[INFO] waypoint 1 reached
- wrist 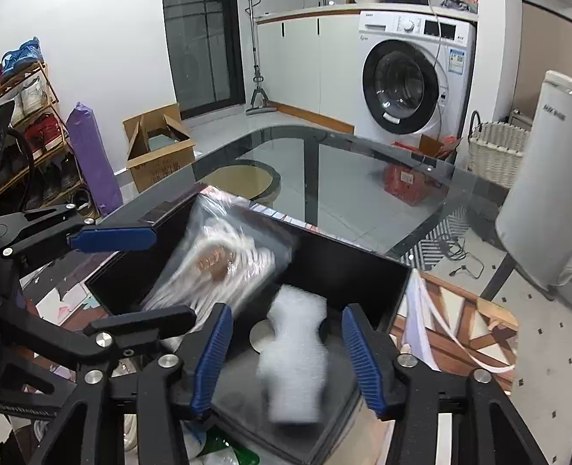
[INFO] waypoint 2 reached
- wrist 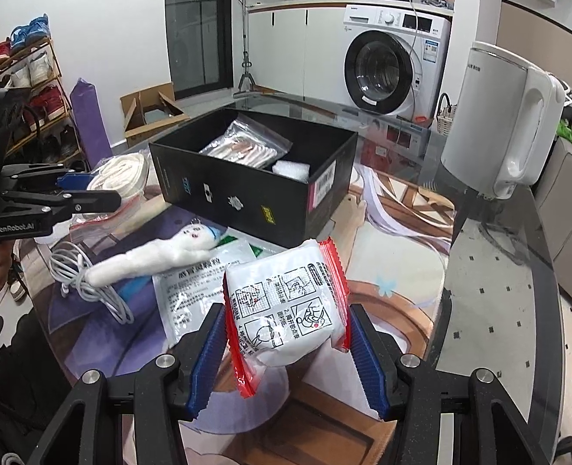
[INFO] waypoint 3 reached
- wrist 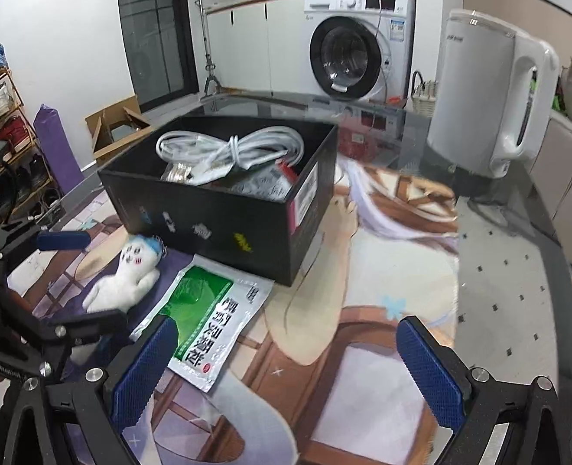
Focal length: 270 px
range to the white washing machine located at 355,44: 113.7 centimeters
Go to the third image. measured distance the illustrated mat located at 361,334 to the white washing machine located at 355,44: 149.7 centimeters
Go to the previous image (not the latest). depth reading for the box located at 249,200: 20.9 centimeters
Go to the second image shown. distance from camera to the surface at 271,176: 18.3 centimeters
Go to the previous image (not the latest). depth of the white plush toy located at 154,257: 16.9 centimeters
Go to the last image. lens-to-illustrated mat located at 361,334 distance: 15.3 centimeters
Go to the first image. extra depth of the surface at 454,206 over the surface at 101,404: 27.2 centimeters
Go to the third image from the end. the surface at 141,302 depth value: 18.0 centimeters
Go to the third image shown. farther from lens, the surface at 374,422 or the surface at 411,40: the surface at 411,40
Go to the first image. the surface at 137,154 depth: 109.5 centimeters
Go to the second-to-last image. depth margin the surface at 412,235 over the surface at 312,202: 5.3 centimeters
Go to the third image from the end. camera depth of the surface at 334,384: 15.6 centimeters
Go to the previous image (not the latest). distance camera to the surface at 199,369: 7.0 centimeters
